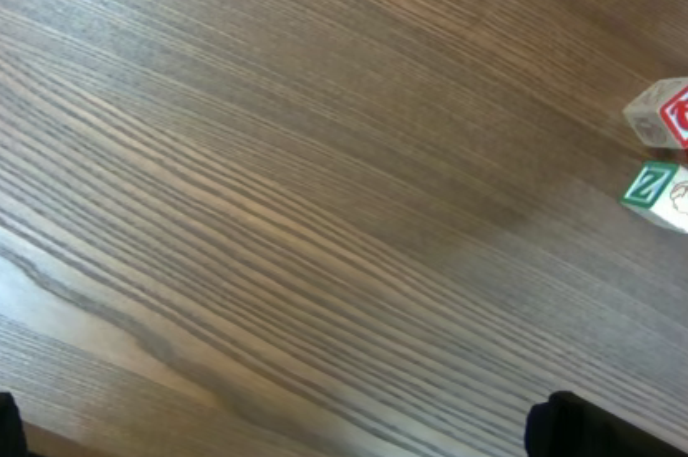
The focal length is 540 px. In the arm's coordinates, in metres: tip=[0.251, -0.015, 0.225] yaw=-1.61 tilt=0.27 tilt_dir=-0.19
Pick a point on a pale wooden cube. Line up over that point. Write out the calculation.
Pale wooden cube: at (668, 197)
Going straight down, the gripper lands at: (267, 213)
Offset right in the image ≈ 0.231 m
Offset up in the image ≈ 0.014 m
Image right, in the arm's axes = (cos(yaw), sin(yaw)) = (cos(-1.61), sin(-1.61)) = (-0.039, -0.999)
Image up, in the arm's axes = (-sin(yaw), cos(yaw)) = (0.999, -0.039)
Move = offset right × image right + offset up × image up = 0.231 × (-0.039, -0.999) + 0.014 × (0.999, -0.039) = (0.005, -0.231) m
Goal = tip + move = (0.251, -0.015) + (0.005, -0.231) = (0.256, -0.246) m
Length of the move = √(0.005² + (-0.231)²) = 0.231 m
Already lined up (within 0.02 m)? 0.231 ≥ 0.02, so no
